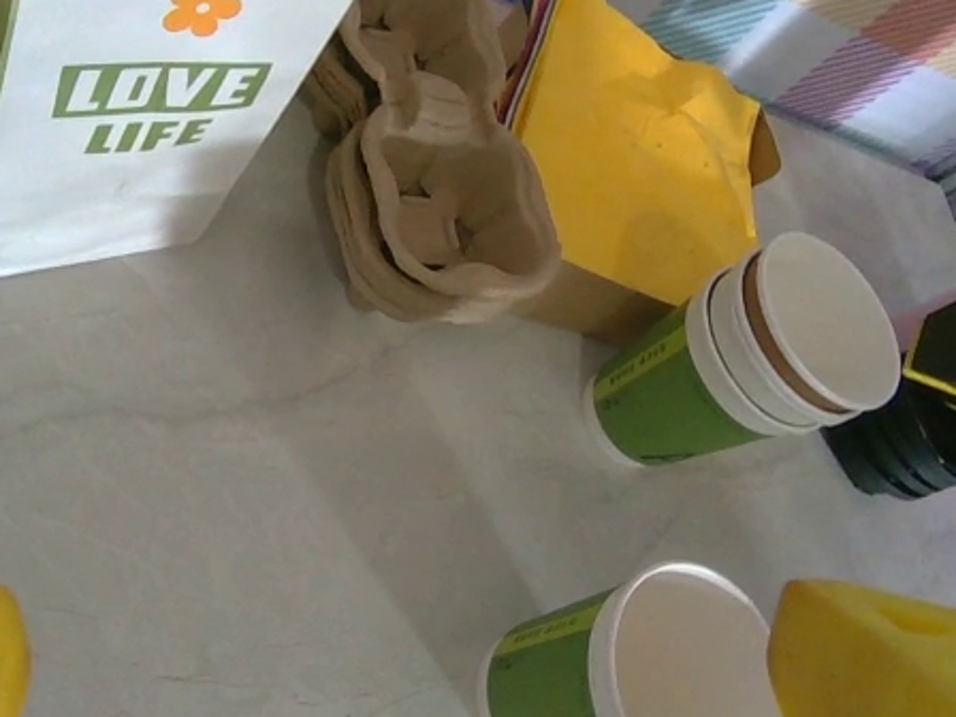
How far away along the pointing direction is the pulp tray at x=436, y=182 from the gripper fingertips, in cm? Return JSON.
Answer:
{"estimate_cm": 36.5}
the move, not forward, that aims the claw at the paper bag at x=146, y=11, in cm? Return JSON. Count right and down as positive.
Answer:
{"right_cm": -7.2, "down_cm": -4.4}
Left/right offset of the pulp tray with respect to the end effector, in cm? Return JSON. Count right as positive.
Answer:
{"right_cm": 2.5}
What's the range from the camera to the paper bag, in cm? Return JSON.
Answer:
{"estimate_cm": 24.8}
